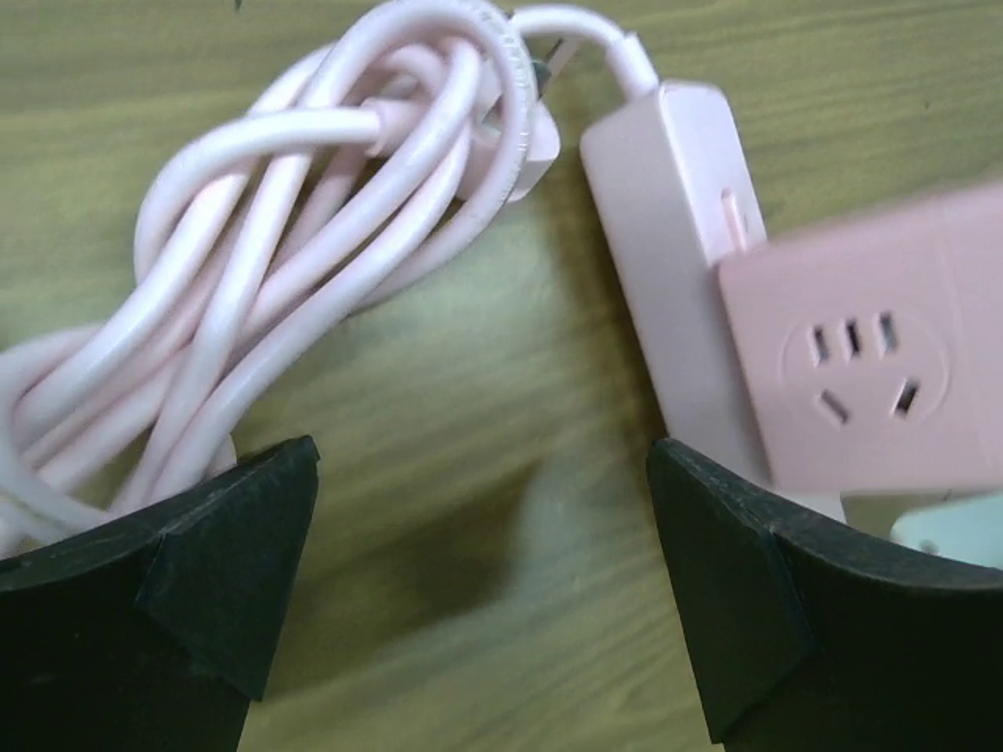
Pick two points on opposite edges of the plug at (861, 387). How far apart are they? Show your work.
Actual size ≈ 6.1 cm
Edge pixels: (861, 213), (861, 492)
Size in pixels = 492 - 213 = 279 px
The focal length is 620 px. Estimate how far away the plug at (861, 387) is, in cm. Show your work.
Depth = focal length × actual size / size in pixels = 620 × 6.1 / 279 = 13.6 cm
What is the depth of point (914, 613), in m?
0.055
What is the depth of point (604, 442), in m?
0.184
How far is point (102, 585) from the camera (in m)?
0.073
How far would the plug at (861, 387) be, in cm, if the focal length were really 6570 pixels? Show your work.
Depth = focal length × actual size / size in pixels = 6570 × 6.1 / 279 = 143.6 cm
